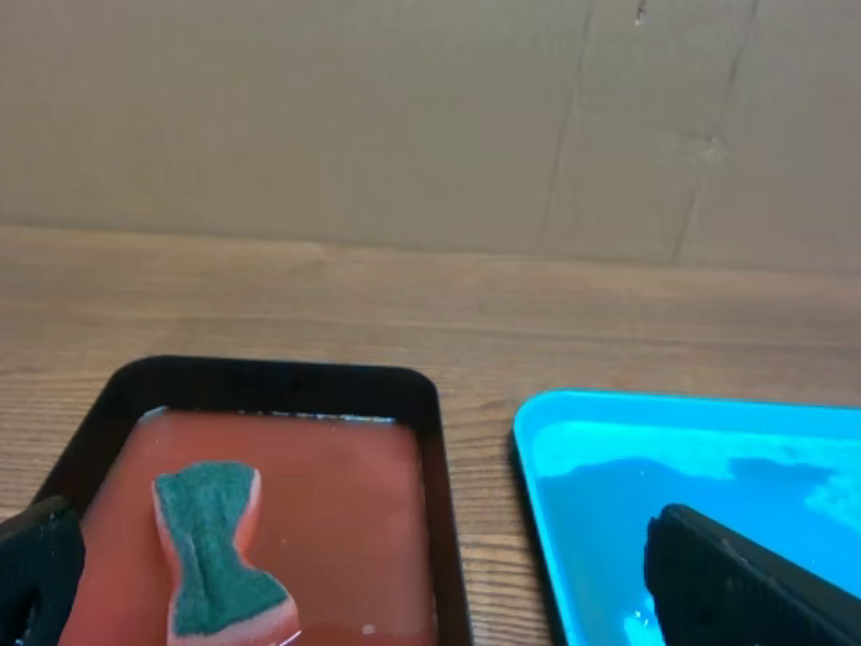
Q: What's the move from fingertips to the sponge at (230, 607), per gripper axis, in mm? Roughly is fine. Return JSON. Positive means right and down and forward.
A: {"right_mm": -53, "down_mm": 127, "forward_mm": 84}
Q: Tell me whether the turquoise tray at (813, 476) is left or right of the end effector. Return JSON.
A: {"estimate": "right"}
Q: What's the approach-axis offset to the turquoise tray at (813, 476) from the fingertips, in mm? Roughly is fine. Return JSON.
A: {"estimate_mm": 198}
